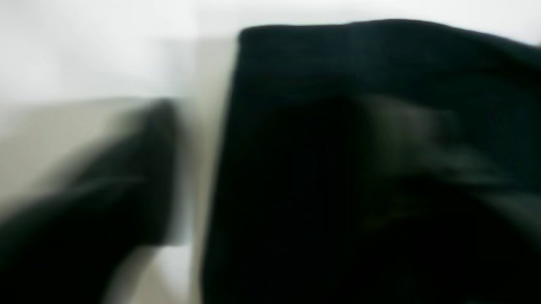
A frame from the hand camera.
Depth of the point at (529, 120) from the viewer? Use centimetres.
12.7 cm, roughly.

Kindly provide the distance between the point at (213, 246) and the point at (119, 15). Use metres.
Around 0.095 m.

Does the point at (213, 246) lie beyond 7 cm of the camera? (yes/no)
Yes.

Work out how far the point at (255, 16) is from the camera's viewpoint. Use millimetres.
136 mm from the camera.

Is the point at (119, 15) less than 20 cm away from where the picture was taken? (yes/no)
Yes.

